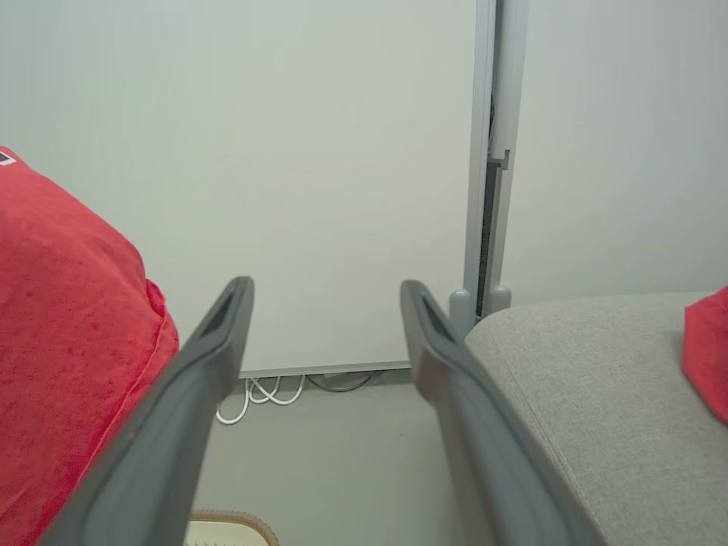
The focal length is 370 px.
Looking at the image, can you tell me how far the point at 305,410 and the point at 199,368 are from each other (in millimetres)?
776

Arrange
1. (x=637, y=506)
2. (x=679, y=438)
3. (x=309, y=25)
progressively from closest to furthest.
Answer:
(x=637, y=506) → (x=679, y=438) → (x=309, y=25)

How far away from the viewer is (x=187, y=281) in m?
0.694

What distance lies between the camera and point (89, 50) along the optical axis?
1.731 feet

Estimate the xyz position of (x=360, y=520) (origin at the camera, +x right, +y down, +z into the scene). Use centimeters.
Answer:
(-0.6, 38.4, 57.3)

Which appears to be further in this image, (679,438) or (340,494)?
(340,494)

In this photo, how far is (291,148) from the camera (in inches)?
24.11

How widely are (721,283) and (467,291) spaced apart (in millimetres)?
515

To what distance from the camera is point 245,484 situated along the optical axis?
0.628 m

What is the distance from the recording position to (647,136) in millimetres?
647

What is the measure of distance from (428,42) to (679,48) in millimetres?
396

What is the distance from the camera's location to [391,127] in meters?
0.613

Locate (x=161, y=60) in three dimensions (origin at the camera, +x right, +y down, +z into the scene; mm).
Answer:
(-316, -334, 544)

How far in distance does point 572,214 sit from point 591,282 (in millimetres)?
154

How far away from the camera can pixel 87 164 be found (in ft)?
1.948

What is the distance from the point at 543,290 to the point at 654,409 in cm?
49.2

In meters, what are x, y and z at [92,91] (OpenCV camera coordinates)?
(-0.438, -0.295, 0.551)

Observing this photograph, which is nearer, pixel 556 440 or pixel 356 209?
pixel 556 440

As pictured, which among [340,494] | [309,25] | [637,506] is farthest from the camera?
[340,494]

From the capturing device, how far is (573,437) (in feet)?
0.957

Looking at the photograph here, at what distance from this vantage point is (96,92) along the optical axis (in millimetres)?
552

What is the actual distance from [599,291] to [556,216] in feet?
0.639
